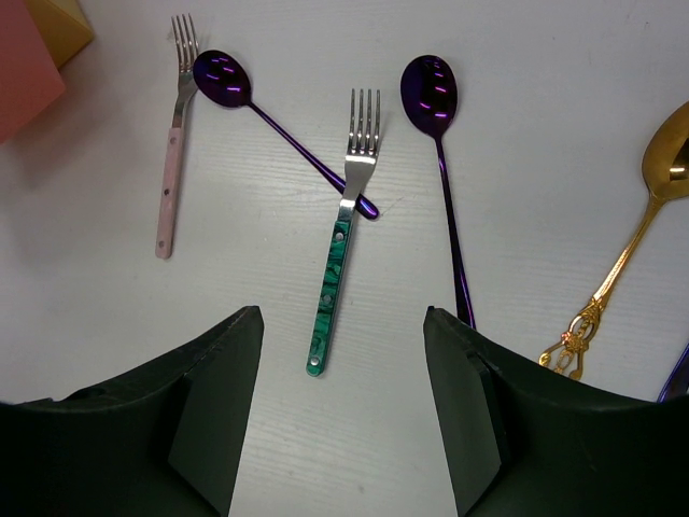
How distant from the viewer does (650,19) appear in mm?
276

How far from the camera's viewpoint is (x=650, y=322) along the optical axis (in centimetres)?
25.6

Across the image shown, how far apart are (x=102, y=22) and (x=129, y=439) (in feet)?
1.634

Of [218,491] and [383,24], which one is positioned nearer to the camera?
[218,491]

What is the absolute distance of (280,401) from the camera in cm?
32.1

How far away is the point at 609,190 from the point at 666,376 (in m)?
0.118

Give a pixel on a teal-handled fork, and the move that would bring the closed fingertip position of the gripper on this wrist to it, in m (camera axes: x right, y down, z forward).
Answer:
(339, 259), offset (-0.001, -0.019, 0.160)

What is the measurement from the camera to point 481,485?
0.086m

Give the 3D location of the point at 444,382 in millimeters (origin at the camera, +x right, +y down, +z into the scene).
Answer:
(29, 35, 119)

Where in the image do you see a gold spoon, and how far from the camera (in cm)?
(664,170), 24.9 cm

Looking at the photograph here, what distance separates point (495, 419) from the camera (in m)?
0.078

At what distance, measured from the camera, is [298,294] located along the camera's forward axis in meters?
0.327

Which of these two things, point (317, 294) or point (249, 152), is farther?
point (249, 152)

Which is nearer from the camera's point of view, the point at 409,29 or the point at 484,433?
the point at 484,433

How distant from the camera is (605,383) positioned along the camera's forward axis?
10.19 inches

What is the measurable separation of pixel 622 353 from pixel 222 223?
302 millimetres

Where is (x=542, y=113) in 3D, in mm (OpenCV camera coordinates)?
(138, -98, 289)

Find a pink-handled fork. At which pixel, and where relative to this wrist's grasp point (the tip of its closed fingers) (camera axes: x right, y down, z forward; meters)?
(167,199), offset (-0.149, -0.070, 0.215)

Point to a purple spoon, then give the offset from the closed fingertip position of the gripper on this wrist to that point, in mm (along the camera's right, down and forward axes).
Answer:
(282, 135), offset (-47, -119, 195)

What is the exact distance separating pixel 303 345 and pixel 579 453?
279mm

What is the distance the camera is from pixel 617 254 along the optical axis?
26.5 centimetres
